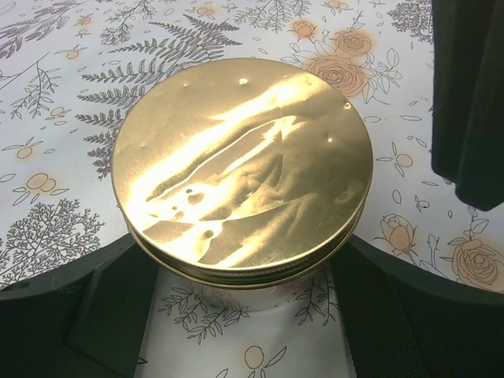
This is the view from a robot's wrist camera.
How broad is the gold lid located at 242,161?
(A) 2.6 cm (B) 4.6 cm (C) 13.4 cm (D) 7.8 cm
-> D
